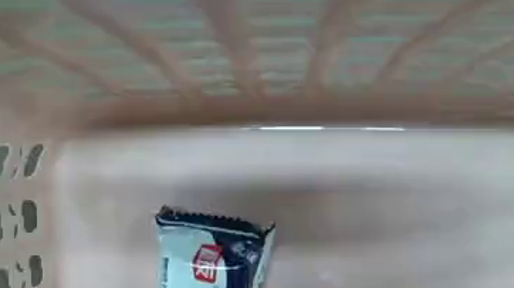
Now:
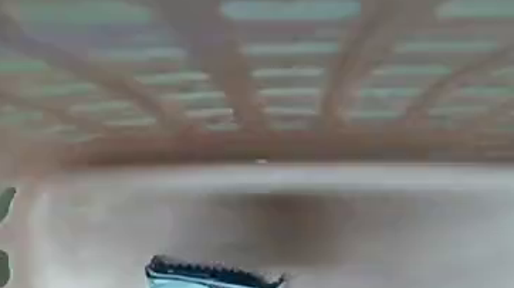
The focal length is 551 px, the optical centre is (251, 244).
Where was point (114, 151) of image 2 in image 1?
[129, 114]
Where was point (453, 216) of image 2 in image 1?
[422, 173]
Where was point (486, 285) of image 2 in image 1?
[450, 233]
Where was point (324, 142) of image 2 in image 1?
[311, 107]
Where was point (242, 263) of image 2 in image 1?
[239, 212]
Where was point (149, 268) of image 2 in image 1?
[159, 216]
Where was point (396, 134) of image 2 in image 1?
[372, 100]
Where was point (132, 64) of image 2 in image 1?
[165, 34]
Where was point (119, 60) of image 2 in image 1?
[156, 31]
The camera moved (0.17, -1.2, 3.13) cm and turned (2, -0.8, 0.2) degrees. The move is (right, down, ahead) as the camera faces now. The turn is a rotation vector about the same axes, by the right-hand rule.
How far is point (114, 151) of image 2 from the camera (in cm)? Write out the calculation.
Same point in image 1: (129, 114)
Lens distortion: small
With the camera's turn undone = (129, 114) rotated by (-2, 0.8, -0.2) degrees = (138, 135)
Shift in x = 138 - 114 = 24 px
Pixels from centre = 138 - 251 = -113 px
Depth = (focal length * move right - pixels from centre * move ahead) / shift = (551 * 0.17 - (-113) * 3.13) / 24 = (93.67 - (-353.69)) / 24 = 447.36 / 24 = 18.6 cm
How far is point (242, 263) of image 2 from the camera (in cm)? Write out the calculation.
Same point in image 1: (239, 212)
Lens distortion: small
With the camera's turn undone = (239, 212) rotated by (-2, 0.8, -0.2) degrees = (247, 231)
Shift in y = 231 - 263 = -32 px
Pixels from centre = 231 - 244 = -13 px
Depth = (focal length * move down - pixels from centre * move ahead) / shift = (551 * (-1.2) - (-13) * 3.13) / (-32) = (-661.2 - (-40.69)) / (-32) = -620.51 / (-32) = 19.4 cm
